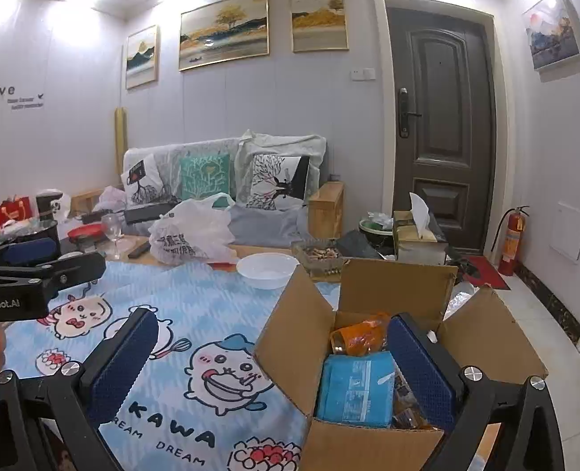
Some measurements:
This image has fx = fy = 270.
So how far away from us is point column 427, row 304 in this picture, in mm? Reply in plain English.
Point column 427, row 304 lies at roughly 276 mm from the camera.
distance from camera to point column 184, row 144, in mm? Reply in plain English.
The range from the camera to point column 184, row 144 is 1969 mm.
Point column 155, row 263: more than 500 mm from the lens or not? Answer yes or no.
Yes
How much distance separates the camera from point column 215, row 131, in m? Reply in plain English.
Point column 215, row 131 appears at a camera distance of 1.932 m.
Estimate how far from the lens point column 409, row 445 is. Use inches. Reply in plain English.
The distance between the lens and point column 409, row 445 is 5.5 in.
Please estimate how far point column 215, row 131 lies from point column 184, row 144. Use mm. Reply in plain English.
Taking depth into account, point column 215, row 131 and point column 184, row 144 are 277 mm apart.
